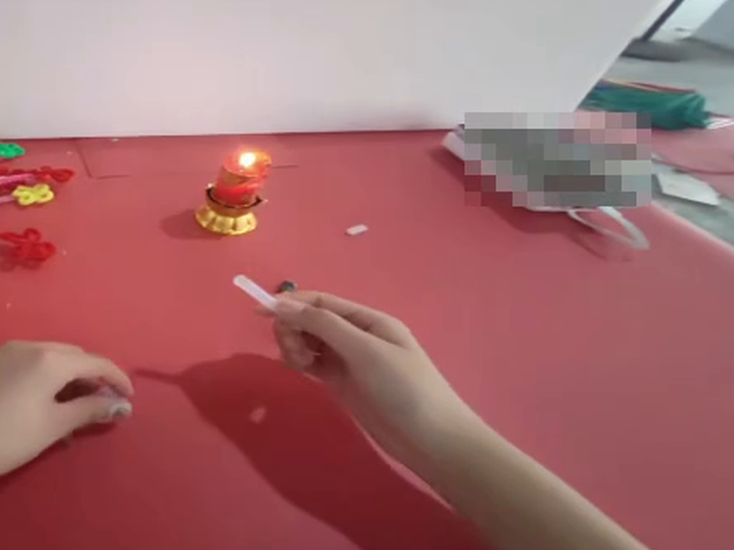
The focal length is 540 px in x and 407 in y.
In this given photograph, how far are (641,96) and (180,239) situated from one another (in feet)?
9.16

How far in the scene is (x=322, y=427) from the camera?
0.39 metres

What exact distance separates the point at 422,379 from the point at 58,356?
0.18 meters

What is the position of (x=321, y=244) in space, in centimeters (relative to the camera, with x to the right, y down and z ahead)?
(-3.2, -3.1, 52.9)

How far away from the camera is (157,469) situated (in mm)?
324

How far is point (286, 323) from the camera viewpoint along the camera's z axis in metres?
0.35

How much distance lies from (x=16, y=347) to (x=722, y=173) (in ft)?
9.16

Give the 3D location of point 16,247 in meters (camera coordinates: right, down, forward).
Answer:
(-0.247, -0.012, 0.372)

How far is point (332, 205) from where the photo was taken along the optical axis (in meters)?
0.57

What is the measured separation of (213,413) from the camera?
0.36 metres

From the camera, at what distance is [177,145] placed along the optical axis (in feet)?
1.90

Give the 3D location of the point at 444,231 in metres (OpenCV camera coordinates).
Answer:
(0.065, -0.054, 0.591)

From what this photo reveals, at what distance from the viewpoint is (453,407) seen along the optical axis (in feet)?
1.10

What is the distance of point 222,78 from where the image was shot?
54.2 cm

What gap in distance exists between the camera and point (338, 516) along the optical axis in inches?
14.00
